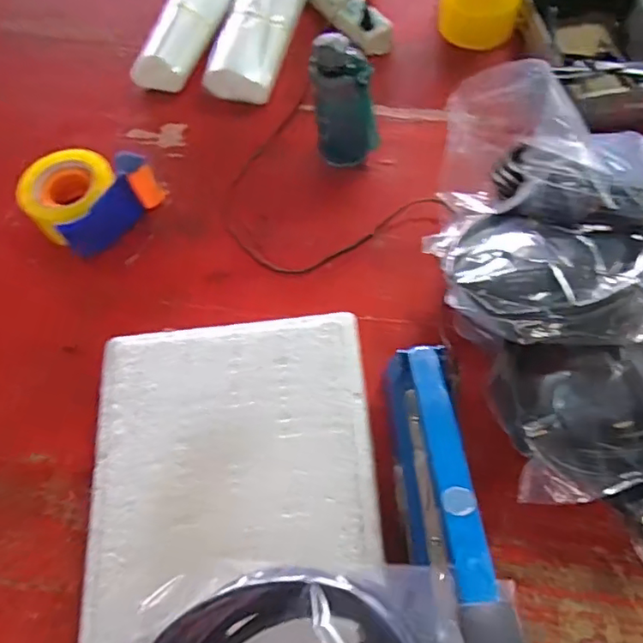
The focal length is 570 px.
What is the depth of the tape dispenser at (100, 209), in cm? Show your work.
Opposite edges: (46, 237), (142, 156)
Actual size ≈ 16.7 cm
Apparent size = √((142 - 46)² + (237 - 156)²) = 126 px
Distance from the camera = focal length × actual size / apparent size = 570 × 16.7 / 126 = 75.5 cm
